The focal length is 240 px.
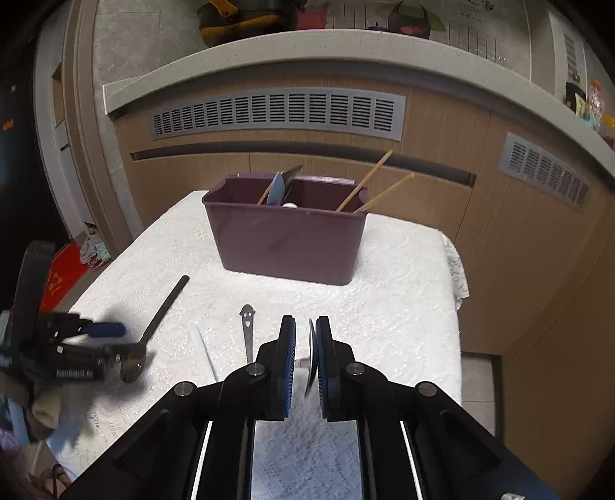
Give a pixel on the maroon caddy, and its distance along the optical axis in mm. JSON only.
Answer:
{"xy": [286, 237], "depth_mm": 256}

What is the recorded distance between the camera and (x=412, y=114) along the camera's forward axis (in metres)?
0.298

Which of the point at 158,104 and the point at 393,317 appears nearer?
the point at 393,317

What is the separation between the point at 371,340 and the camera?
233 millimetres

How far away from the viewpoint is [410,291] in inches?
11.15

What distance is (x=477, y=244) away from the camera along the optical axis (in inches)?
15.40

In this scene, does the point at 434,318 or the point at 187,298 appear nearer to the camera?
the point at 434,318

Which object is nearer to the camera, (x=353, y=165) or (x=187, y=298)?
(x=187, y=298)

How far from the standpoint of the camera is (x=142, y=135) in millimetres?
466

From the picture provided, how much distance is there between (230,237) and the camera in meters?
0.272

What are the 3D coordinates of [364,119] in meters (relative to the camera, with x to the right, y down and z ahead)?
(0.097, -0.233, 0.331)

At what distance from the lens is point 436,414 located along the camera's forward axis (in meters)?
0.052

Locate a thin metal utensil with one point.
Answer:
[312, 358]

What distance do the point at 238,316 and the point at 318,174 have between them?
0.297 meters

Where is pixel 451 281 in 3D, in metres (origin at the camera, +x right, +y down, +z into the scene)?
(0.210, 0.029, 0.296)

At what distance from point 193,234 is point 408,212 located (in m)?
0.392

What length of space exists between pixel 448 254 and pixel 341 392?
0.420 metres

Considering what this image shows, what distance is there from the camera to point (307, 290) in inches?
11.28

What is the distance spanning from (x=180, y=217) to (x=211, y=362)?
321mm
